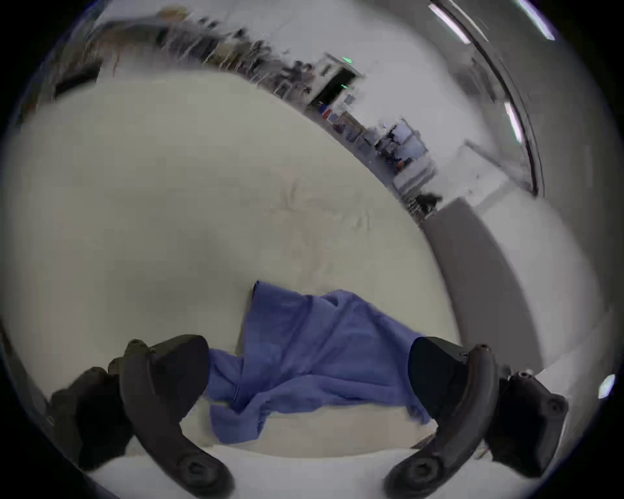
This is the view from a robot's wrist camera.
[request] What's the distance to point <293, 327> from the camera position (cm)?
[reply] Point <293, 327> sits about 20.4 centimetres away.
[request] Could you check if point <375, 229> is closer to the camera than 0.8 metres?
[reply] Yes
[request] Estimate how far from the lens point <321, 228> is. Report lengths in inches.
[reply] About 13.8 inches.
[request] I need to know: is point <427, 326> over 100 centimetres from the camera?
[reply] No
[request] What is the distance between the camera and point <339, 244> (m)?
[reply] Close to 0.368 metres.
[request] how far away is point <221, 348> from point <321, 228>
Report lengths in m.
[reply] The distance is about 0.268 metres.
